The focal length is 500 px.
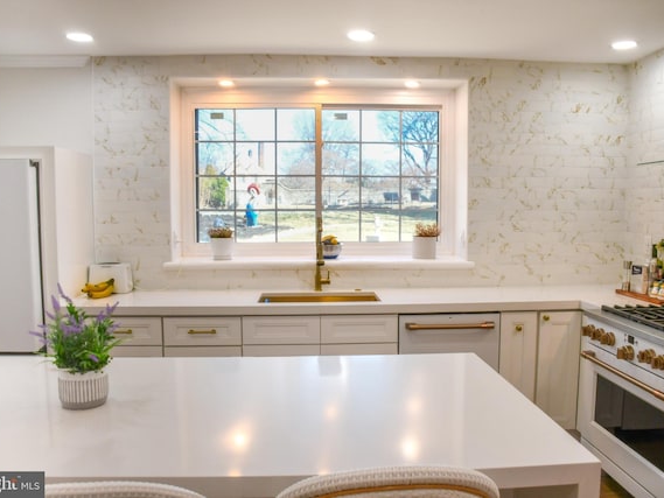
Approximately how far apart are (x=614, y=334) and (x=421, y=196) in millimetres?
1562

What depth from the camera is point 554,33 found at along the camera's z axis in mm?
2702

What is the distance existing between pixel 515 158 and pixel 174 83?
7.44ft

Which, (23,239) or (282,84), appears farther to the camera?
(282,84)

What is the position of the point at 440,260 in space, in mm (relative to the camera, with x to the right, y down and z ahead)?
(729, 78, 3369)

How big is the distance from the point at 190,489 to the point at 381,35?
2.49 meters

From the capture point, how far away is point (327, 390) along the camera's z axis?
1415mm

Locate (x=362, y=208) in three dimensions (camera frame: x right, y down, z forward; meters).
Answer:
(0.21, -0.29, 3.52)

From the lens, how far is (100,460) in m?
1.03

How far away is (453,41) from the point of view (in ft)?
9.37

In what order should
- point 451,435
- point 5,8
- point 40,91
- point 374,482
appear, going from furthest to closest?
point 40,91 → point 5,8 → point 451,435 → point 374,482

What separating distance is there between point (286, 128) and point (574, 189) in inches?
77.7

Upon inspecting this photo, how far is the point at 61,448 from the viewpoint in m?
1.09

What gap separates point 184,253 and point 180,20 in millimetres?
1516

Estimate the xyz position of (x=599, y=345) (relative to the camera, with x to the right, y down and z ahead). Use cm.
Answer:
(135, 49, 252)

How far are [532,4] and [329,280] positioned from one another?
1888 millimetres

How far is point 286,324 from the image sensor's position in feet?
8.95

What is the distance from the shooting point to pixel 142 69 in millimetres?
3155

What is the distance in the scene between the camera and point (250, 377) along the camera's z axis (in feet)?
5.05

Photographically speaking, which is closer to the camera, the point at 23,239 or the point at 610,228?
the point at 23,239

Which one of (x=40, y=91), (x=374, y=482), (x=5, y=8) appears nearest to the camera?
(x=374, y=482)

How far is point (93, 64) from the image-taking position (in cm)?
315
